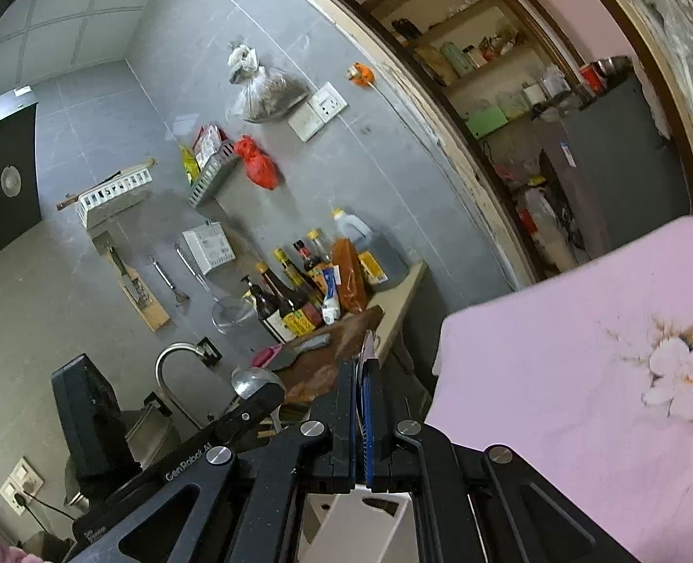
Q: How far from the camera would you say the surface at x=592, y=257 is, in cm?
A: 116.9 centimetres
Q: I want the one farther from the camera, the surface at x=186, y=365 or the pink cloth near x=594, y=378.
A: the surface at x=186, y=365
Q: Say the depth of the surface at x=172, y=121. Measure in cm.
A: 92.4 centimetres
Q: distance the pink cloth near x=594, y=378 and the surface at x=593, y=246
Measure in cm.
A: 130.9 centimetres
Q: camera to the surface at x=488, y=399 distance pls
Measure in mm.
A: 288 millimetres
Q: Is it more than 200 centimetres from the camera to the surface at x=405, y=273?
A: no
